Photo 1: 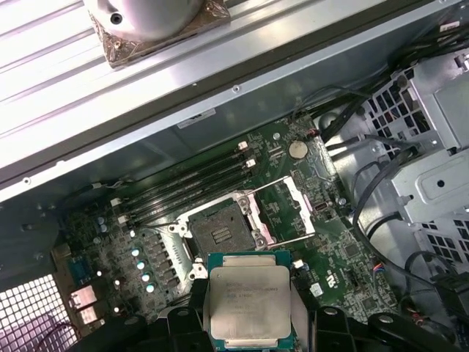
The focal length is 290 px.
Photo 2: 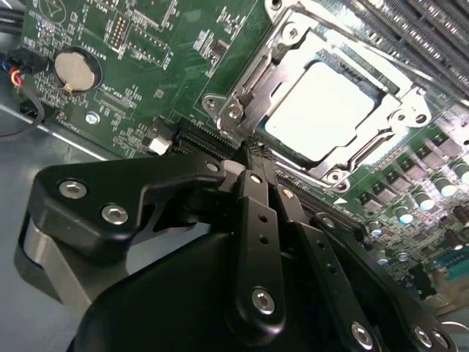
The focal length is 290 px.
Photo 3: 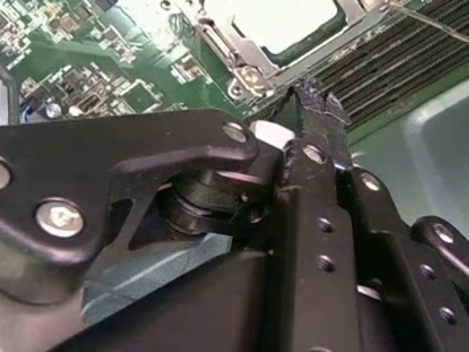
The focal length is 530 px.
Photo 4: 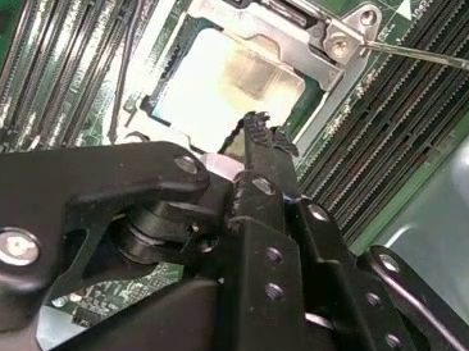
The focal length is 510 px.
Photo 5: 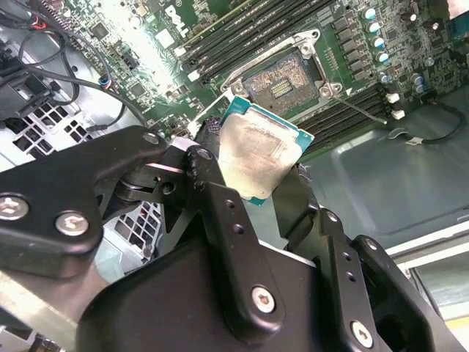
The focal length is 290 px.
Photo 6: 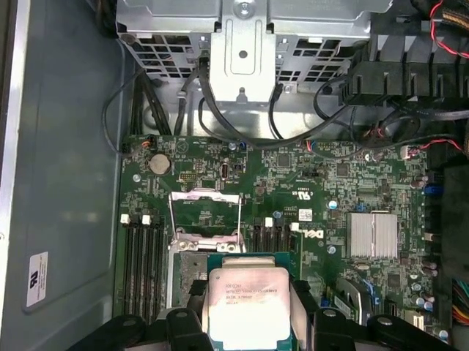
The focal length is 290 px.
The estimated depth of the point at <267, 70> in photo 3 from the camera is 25.7 centimetres.
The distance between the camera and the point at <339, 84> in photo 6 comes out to 30.5 centimetres.
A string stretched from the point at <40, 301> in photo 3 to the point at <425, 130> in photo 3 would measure 22.9 centimetres.
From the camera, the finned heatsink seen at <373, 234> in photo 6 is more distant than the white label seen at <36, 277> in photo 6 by 9.9 centimetres.
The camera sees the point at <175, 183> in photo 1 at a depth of 31.9 centimetres.
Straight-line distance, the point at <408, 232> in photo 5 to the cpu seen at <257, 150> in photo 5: 14.4 centimetres.
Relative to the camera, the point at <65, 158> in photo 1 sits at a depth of 17.4 centimetres.
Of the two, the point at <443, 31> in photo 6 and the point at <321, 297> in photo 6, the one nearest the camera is the point at <443, 31> in photo 6.
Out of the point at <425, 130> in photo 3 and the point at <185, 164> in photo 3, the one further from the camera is the point at <425, 130> in photo 3.
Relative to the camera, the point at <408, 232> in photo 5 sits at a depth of 20.9 centimetres.
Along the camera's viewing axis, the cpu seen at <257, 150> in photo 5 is 14.1 centimetres out.
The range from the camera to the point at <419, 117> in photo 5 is 28.5 centimetres.
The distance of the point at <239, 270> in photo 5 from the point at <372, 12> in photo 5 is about 26.1 centimetres.
